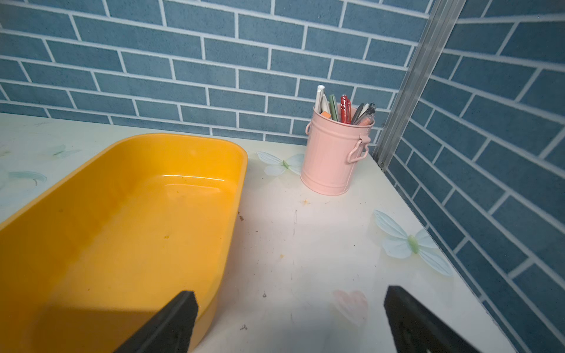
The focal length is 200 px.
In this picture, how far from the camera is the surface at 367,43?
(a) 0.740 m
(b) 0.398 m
b
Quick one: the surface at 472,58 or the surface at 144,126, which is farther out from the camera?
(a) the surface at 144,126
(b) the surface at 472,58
a
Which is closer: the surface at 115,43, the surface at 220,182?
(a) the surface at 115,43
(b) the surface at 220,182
b
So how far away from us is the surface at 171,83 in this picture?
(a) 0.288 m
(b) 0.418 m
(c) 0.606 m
b
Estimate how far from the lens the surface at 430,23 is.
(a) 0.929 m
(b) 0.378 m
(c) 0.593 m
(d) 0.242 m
b
